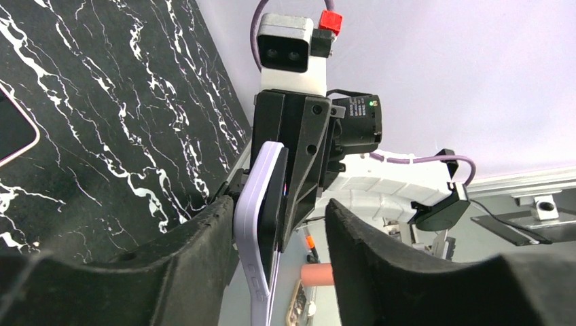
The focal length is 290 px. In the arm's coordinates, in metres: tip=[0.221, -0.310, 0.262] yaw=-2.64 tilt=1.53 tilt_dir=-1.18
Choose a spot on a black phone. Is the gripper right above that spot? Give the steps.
Black phone: at (18, 129)
Spot straight below the gripper: (267, 202)
Gap right in the image ~ -0.030 m
Gap up in the image ~ 0.095 m
Image right, in the arm's axes = (cos(yaw), sin(yaw)) = (cos(-2.64), sin(-2.64)) = (-0.877, -0.481)
Image up, in the arm's axes = (-sin(yaw), cos(yaw)) = (0.481, -0.877)
Move = gap right * image right + gap up * image up = -0.030 * (-0.877, -0.481) + 0.095 * (0.481, -0.877) = (0.072, -0.069) m
Target = tip + move = (0.221, -0.310) + (0.072, -0.069) = (0.293, -0.379) m
Distance to move = sqrt(0.072**2 + (-0.069)**2) = 0.100 m
Lined up (within 0.02 m)? 0.100 >= 0.02, so no
